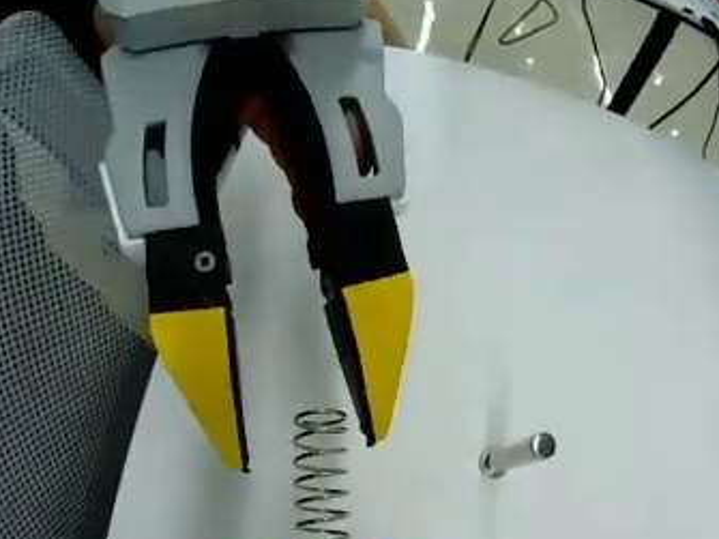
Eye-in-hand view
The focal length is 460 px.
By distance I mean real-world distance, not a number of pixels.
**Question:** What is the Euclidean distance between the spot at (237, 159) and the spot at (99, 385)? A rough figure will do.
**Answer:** 18 centimetres

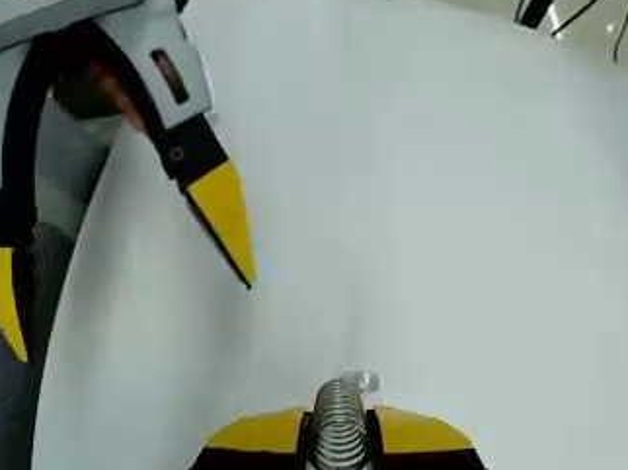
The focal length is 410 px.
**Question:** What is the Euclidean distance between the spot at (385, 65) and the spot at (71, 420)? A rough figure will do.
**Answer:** 34 centimetres

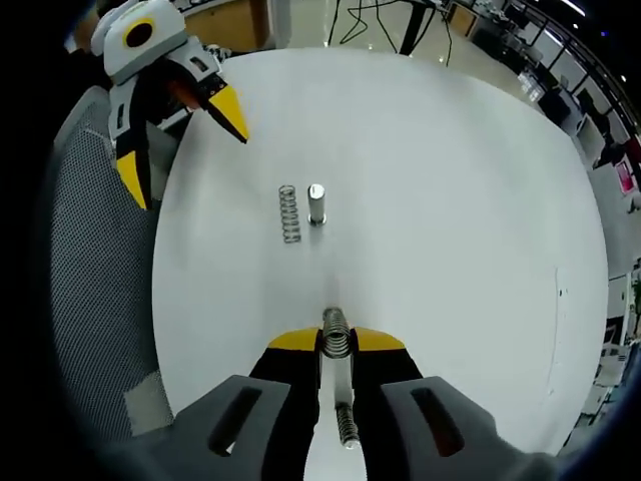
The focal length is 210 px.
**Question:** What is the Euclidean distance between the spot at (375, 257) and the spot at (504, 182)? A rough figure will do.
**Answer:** 24 centimetres

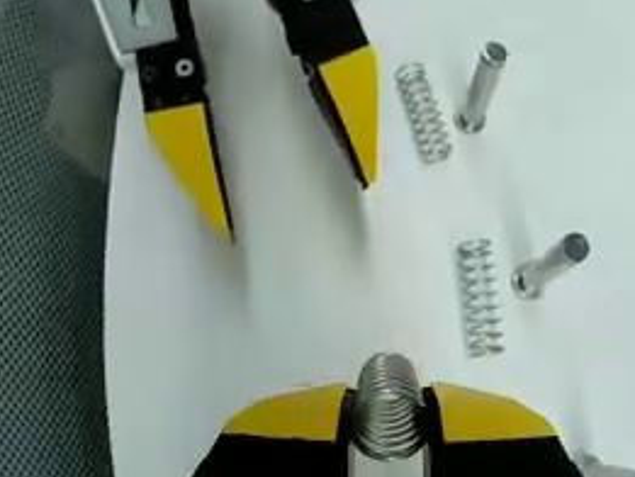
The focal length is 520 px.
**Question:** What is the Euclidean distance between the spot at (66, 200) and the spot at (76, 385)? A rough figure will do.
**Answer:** 10 centimetres

